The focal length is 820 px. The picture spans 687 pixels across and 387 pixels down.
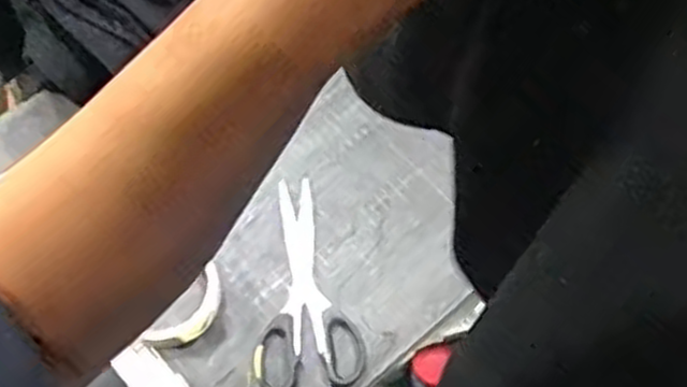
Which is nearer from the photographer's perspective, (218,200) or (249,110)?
(249,110)

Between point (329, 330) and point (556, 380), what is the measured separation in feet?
1.639

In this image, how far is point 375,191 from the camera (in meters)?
0.803

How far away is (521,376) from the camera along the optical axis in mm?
255

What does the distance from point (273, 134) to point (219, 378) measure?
494mm

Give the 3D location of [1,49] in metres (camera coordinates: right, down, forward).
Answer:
(-0.348, -0.148, 0.882)

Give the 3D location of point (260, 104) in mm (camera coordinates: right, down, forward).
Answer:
(-24, -27, 249)

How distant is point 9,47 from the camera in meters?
0.877

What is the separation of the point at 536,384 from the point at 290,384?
0.484 m

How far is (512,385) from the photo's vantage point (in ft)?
0.852

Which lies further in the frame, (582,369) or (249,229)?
(249,229)

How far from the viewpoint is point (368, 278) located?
761 millimetres

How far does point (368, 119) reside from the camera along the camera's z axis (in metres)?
0.834

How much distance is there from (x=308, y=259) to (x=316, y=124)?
0.522 ft

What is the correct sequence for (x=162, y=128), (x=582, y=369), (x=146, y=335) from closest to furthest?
(x=582, y=369) < (x=162, y=128) < (x=146, y=335)

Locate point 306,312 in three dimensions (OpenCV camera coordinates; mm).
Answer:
(-31, 105, 742)

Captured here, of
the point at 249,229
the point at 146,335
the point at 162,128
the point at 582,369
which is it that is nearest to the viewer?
the point at 582,369

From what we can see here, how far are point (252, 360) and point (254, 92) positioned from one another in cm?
51.6

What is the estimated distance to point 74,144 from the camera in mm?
308

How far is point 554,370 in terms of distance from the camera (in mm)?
246

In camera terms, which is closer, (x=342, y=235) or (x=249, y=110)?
(x=249, y=110)

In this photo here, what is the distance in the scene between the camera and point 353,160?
821mm

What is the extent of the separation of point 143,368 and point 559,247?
56.3 centimetres
